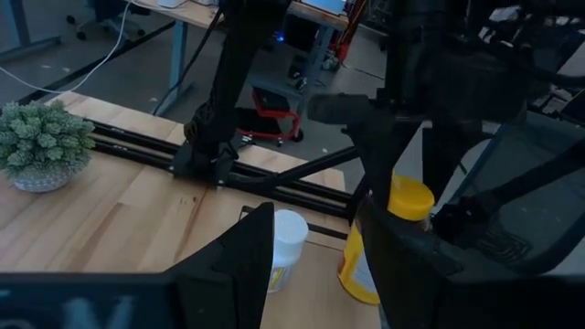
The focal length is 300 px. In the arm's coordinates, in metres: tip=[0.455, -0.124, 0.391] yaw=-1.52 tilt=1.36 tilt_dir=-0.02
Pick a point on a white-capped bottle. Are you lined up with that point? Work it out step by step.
White-capped bottle: at (285, 247)
Going straight down, the gripper lands: below the picture
Error right in the picture ≈ 0.031 m
Error up in the picture ≈ 0.124 m
Picture right, in the arm's axes = (cos(yaw), sin(yaw)) = (cos(-1.52), sin(-1.52)) = (0.051, -0.999)
Picture up, in the arm's axes = (-sin(yaw), cos(yaw)) = (0.999, 0.051)
Move = error right × picture right + error up × picture up = 0.031 × (0.051, -0.999) + 0.124 × (0.999, 0.051) = (0.125, -0.025) m
New position = tip + move = (0.455, -0.124) + (0.125, -0.025) = (0.580, -0.149) m
Length of the move = √(0.125² + (-0.025)²) = 0.127 m
Lined up (within 0.02 m)? 0.127 ≥ 0.02, so no
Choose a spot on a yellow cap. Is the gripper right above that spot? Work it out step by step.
Yellow cap: at (410, 198)
Going straight down, the gripper lands: below the picture
Error right in the picture ≈ 0.114 m
Error up in the picture ≈ 0.120 m
Picture right, in the arm's axes = (cos(yaw), sin(yaw)) = (cos(-1.52), sin(-1.52)) = (0.051, -0.999)
Picture up, in the arm's axes = (-sin(yaw), cos(yaw)) = (0.999, 0.051)
Move = error right × picture right + error up × picture up = 0.114 × (0.051, -0.999) + 0.120 × (0.999, 0.051) = (0.126, -0.108) m
New position = tip + move = (0.455, -0.124) + (0.126, -0.108) = (0.581, -0.232) m
Length of the move = √(0.126² + (-0.108)²) = 0.166 m
Lined up (within 0.02 m)? 0.166 ≥ 0.02, so no
